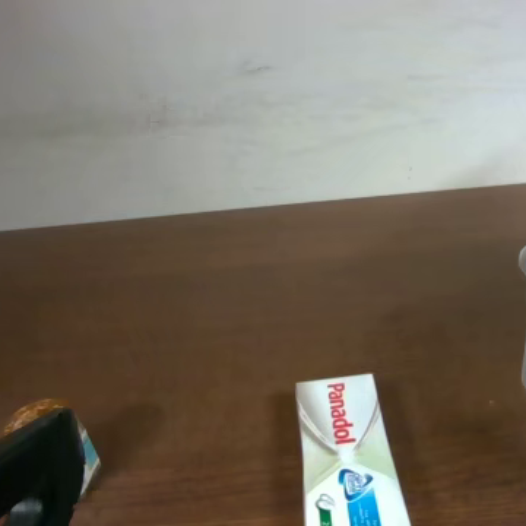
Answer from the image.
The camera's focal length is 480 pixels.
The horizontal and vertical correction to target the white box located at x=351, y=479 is two centimetres right and thirteen centimetres down.
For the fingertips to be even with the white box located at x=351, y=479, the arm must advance ten centimetres.
